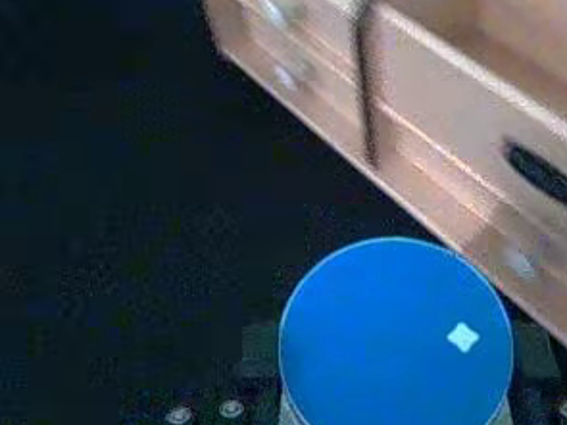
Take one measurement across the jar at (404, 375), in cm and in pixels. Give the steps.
Real span ≈ 4.5 cm
Edges: (277, 375), (512, 375)
Apparent span = 512 - 277 = 235 px
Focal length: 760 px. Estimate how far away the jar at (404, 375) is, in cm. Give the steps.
Depth = focal length × real span / apparent span = 760 × 4.5 / 235 = 14.6 cm
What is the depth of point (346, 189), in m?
0.325
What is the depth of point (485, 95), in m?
0.240
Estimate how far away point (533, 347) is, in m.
0.150
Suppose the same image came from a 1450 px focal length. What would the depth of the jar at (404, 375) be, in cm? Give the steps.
Depth = focal length × real span / apparent span = 1450 × 4.5 / 235 = 27.8 cm
